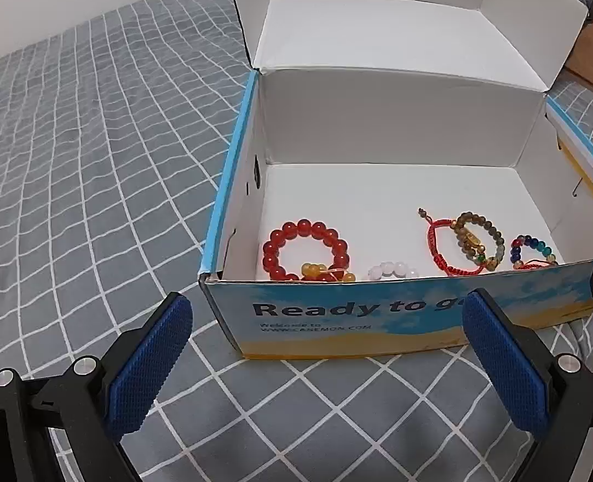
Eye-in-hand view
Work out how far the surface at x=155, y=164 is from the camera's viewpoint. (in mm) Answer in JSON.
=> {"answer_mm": 378}
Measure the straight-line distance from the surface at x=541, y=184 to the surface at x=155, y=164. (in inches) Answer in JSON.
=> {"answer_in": 18.3}
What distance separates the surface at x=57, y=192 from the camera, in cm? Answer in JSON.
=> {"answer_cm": 34.8}
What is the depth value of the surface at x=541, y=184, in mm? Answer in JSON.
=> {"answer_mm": 317}
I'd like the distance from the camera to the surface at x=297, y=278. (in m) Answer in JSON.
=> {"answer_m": 0.277}
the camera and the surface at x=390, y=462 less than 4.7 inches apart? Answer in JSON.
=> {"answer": false}
